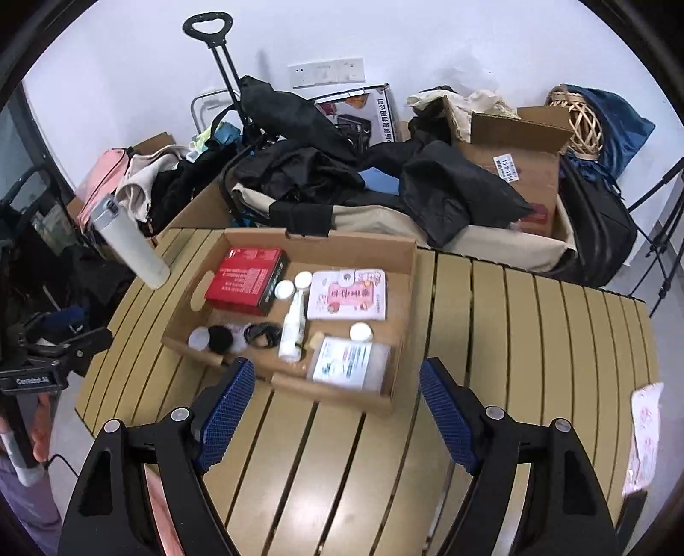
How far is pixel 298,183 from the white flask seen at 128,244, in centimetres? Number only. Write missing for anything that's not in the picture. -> 35.7
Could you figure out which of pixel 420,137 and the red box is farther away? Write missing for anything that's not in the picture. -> pixel 420,137
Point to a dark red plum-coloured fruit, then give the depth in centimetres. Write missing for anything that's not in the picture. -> missing
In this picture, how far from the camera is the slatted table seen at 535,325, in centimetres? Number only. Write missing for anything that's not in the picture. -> 30.3
